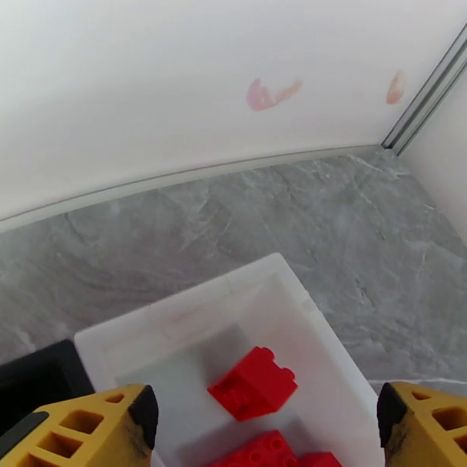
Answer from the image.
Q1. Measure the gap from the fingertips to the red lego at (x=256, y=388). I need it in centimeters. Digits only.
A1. 6.2

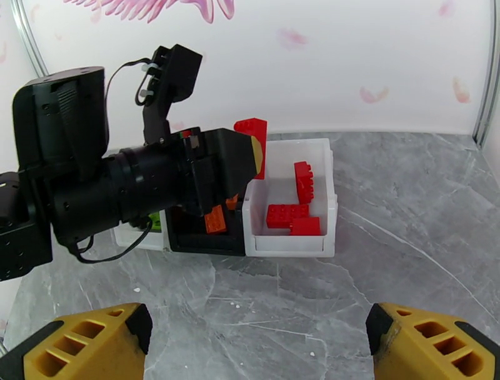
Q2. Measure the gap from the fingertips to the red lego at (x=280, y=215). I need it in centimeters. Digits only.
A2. 30.5

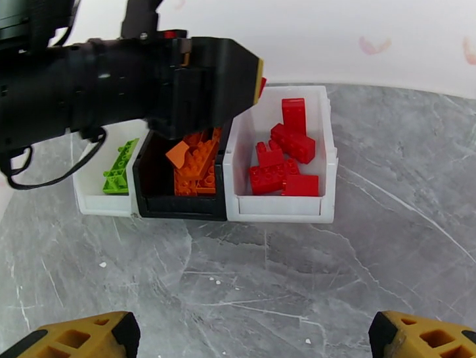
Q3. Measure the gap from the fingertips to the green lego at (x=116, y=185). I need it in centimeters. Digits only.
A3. 35.9

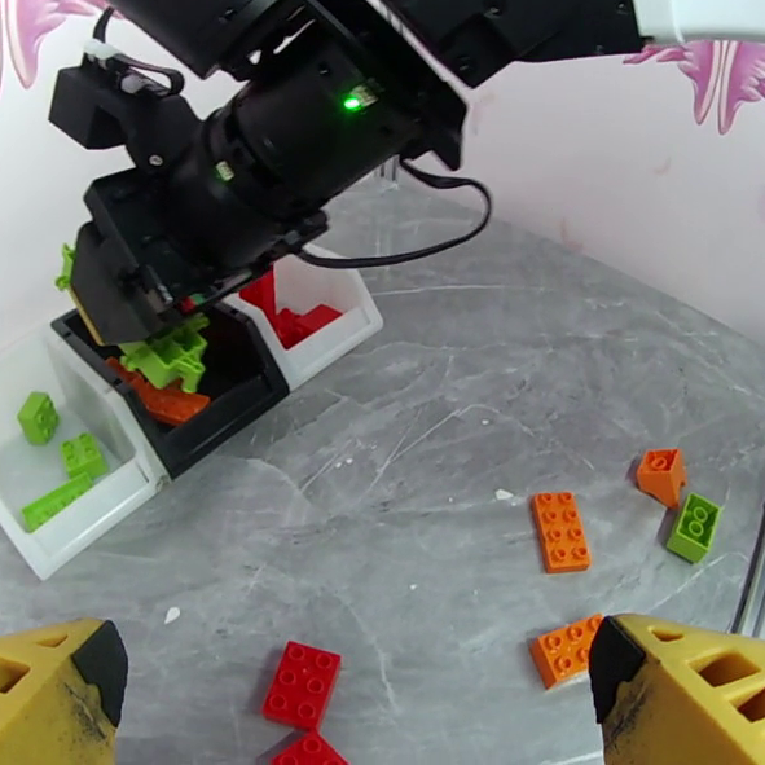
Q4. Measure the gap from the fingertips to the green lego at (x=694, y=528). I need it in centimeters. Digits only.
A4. 36.1

